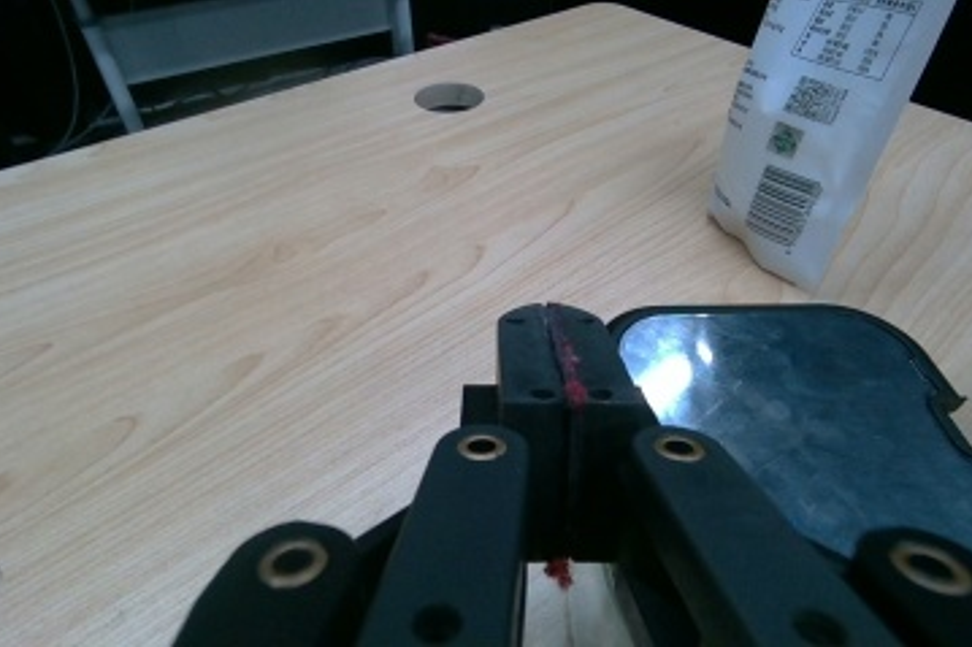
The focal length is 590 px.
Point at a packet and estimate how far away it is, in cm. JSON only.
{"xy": [840, 52], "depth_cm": 22.8}
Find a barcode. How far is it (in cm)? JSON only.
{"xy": [789, 193], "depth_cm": 25.7}
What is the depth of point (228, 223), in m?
0.309
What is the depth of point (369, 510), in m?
0.195
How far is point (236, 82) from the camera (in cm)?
150.1
